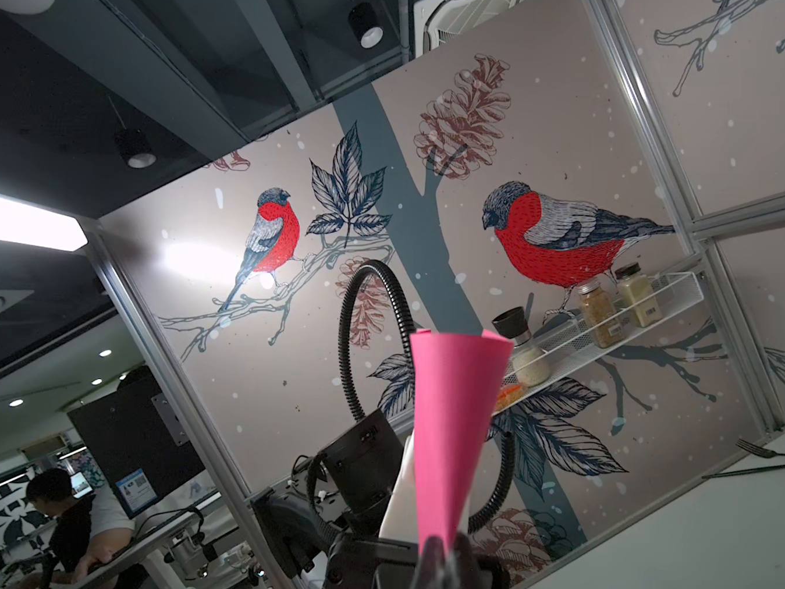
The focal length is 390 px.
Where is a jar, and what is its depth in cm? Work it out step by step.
Location: (597, 308)
Opposite edges: (584, 281), (614, 343)
Size in the image = sqrt((614 - 584)^2 + (343 - 281)^2) = 69 px
Real size: about 11.6 cm
Depth = focal length * real size / size in the image = 390 * 11.6 / 69 = 65.6 cm
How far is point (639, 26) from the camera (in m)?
0.723
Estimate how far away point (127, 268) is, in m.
0.710
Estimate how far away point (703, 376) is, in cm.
83.3
